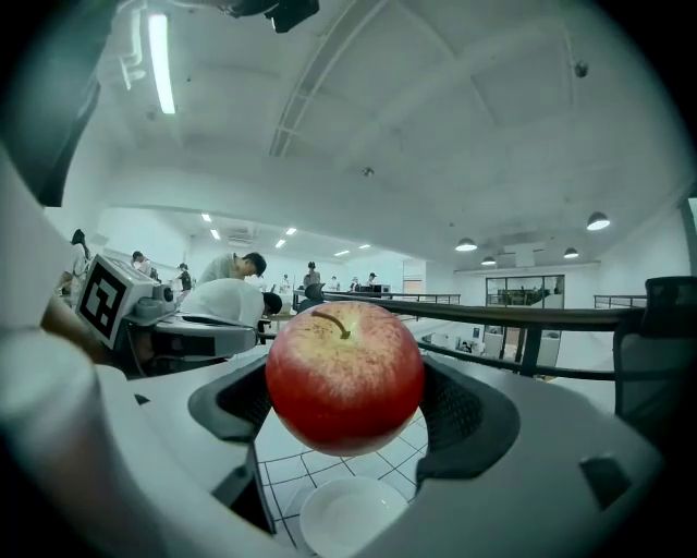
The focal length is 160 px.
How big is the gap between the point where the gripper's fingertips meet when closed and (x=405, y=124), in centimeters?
314.7

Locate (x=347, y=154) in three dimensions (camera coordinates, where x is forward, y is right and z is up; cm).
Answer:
(271.4, -1.4, 228.1)

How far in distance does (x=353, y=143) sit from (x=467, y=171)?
93.44 inches

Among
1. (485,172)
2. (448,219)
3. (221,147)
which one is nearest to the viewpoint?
(221,147)

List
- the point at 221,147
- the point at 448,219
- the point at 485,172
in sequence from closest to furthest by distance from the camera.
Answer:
the point at 221,147 < the point at 485,172 < the point at 448,219

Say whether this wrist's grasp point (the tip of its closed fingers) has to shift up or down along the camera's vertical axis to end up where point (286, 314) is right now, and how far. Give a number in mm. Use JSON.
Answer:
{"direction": "down", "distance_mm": 417}

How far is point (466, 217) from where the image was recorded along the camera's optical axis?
163.13 inches

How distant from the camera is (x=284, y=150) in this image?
2355 millimetres

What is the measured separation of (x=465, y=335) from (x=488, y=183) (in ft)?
20.610

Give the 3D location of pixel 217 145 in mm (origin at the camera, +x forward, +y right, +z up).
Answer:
(1907, -2228, 2196)

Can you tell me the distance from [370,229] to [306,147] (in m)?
2.149

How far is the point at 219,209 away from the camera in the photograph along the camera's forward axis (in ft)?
6.897

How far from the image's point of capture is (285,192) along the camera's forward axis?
2.659 meters

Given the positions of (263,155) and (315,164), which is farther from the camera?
(315,164)

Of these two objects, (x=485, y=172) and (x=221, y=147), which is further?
(x=485, y=172)

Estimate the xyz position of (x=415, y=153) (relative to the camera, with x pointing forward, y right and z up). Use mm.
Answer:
(2514, 1230, 2245)

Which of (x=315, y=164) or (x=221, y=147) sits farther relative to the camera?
(x=315, y=164)

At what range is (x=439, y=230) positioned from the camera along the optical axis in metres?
5.070

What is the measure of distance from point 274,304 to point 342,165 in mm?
3086

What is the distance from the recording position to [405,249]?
4.333 meters

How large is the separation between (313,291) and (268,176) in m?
2.345

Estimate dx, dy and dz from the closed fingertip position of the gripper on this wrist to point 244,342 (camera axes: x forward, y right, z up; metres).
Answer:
(0.045, -0.104, -0.019)

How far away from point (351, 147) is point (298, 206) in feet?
4.738

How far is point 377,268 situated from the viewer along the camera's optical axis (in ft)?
18.199

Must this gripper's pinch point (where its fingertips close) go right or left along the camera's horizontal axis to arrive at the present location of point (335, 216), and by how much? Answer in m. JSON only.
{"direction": "left", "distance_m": 0.250}

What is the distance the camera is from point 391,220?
397.9cm

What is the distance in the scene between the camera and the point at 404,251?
169.87 inches
